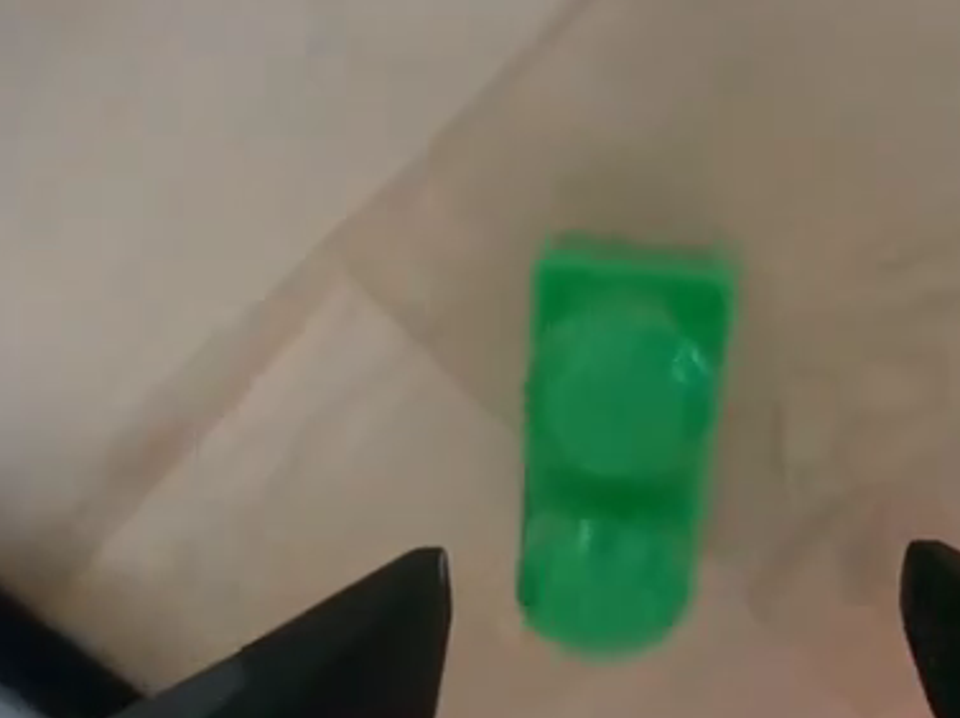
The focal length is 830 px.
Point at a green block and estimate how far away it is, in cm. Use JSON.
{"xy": [625, 451], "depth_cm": 11.2}
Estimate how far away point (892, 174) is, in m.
0.13
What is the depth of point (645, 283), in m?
0.12
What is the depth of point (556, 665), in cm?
17.4
